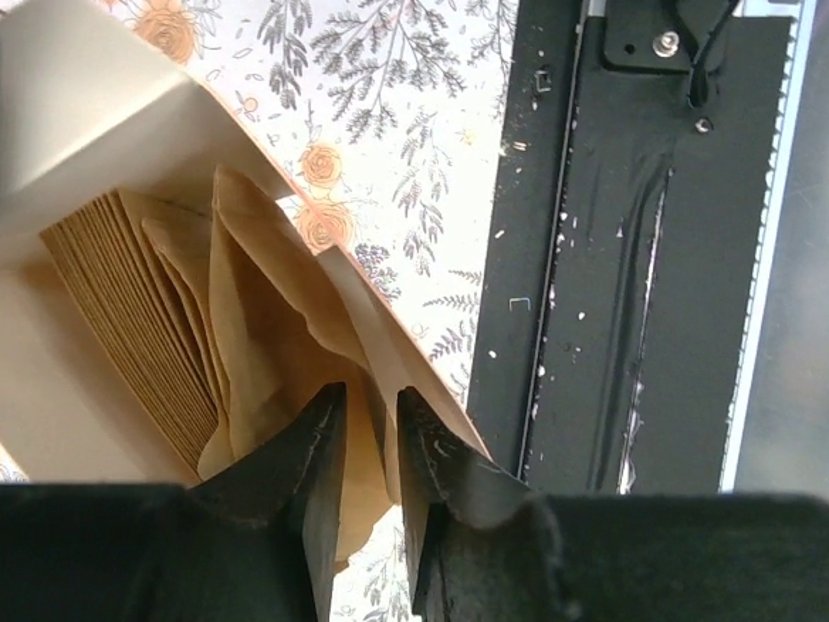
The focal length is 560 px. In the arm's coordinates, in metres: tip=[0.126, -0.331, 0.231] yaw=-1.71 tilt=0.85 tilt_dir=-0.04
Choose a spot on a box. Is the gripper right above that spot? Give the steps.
Box: at (78, 148)
Spot straight below the gripper: (410, 347)
Offset right in the picture ≈ -0.028 m
Offset up in the picture ≈ 0.043 m
Picture right, in the arm's axes = (cos(yaw), sin(yaw)) = (cos(-1.71), sin(-1.71)) = (-0.139, -0.990)
Picture up, in the arm's axes = (-sin(yaw), cos(yaw)) = (0.990, -0.139)
Move = offset right × picture right + offset up × picture up = -0.028 × (-0.139, -0.990) + 0.043 × (0.990, -0.139) = (0.046, 0.022) m
Target = tip + move = (0.126, -0.331) + (0.046, 0.022) = (0.172, -0.309) m
Distance to move = √(0.046² + 0.022²) = 0.051 m
Lined up (within 0.02 m)? 0.051 ≥ 0.02, so no
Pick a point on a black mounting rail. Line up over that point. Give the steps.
Black mounting rail: at (659, 262)
Spot straight below the gripper: (410, 347)
Offset right in the picture ≈ 0.155 m
Offset up in the picture ≈ 0.057 m
Picture right, in the arm's axes = (cos(yaw), sin(yaw)) = (cos(-1.71), sin(-1.71)) = (-0.139, -0.990)
Picture up, in the arm's axes = (-sin(yaw), cos(yaw)) = (0.990, -0.139)
Move = offset right × picture right + offset up × picture up = 0.155 × (-0.139, -0.990) + 0.057 × (0.990, -0.139) = (0.035, -0.161) m
Target = tip + move = (0.126, -0.331) + (0.035, -0.161) = (0.161, -0.492) m
Distance to move = √(0.035² + (-0.161)²) = 0.165 m
Lined up before the move (within 0.02 m)? 0.165 ≥ 0.02, so no
